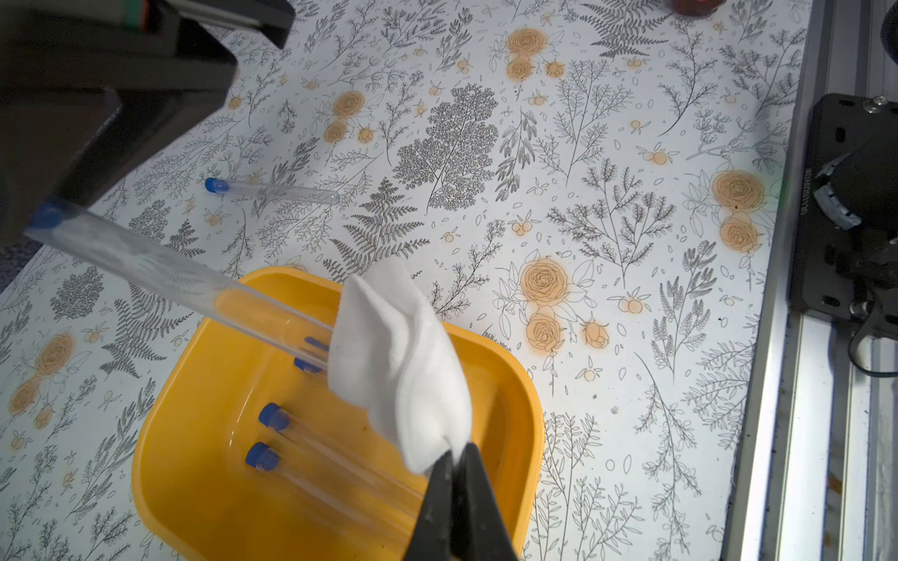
Could you tell me the side and height adjustment to line the gripper up with the yellow tray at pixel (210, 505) in centimetres?
left by 16.1 cm and down by 13.1 cm
Verify: TCP axis passes within 1 cm of the white cloth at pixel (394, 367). (Y/N)
N
How far forward until the jaws are level with the yellow tray in centimetres?
6.0 cm
